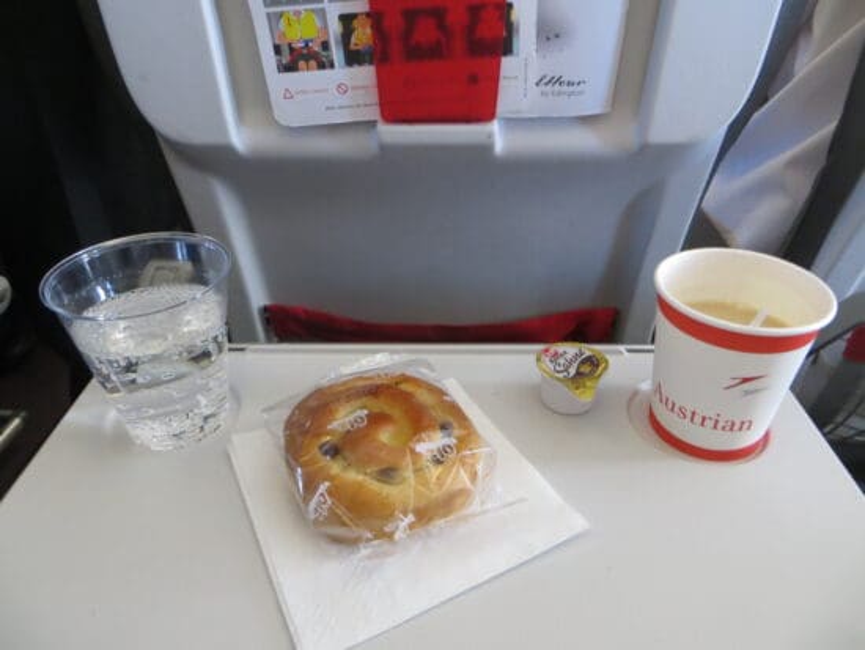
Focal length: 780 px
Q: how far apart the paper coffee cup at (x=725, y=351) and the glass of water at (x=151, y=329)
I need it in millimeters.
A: 253 millimeters
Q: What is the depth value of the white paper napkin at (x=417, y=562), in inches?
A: 12.3 inches
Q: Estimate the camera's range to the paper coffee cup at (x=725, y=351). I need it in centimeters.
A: 32.4 centimeters
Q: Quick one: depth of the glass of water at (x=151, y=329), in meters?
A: 0.362 meters
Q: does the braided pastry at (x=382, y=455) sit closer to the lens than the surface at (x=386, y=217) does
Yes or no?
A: Yes
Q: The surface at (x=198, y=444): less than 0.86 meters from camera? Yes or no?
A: Yes
